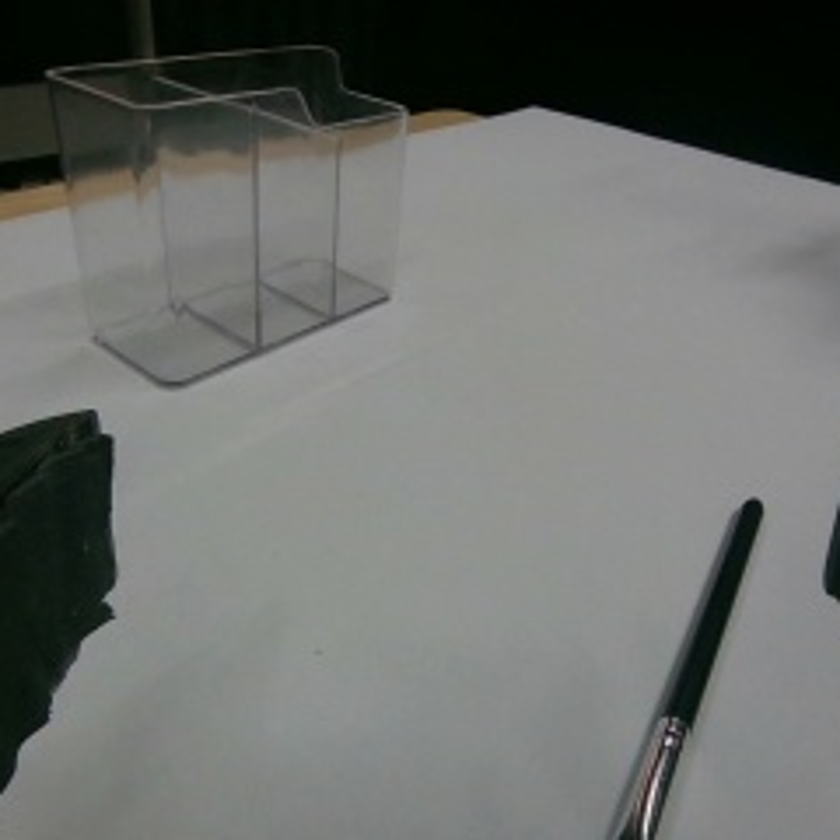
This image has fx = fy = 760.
The width across the organizer works out to 0.131m.
